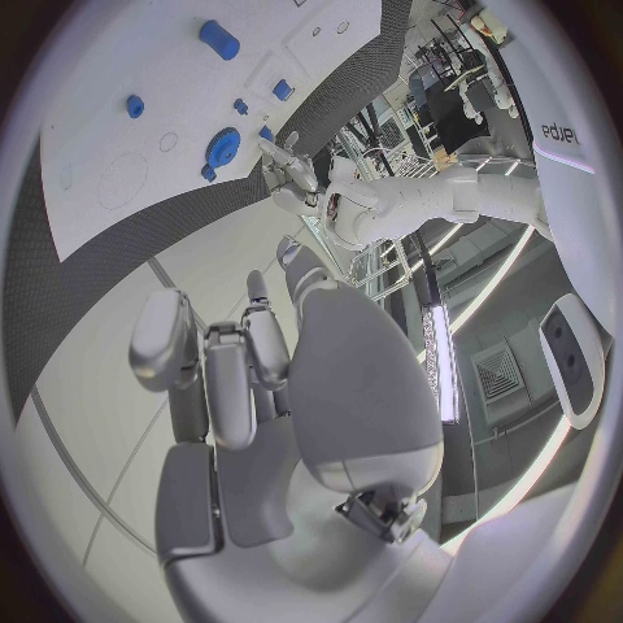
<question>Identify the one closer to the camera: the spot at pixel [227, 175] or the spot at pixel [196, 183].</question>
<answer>the spot at pixel [196, 183]</answer>
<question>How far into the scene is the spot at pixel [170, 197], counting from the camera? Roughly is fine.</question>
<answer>214 millimeters</answer>
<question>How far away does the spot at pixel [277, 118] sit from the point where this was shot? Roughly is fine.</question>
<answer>255 millimeters</answer>
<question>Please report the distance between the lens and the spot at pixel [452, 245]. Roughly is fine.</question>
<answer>3005 millimeters</answer>
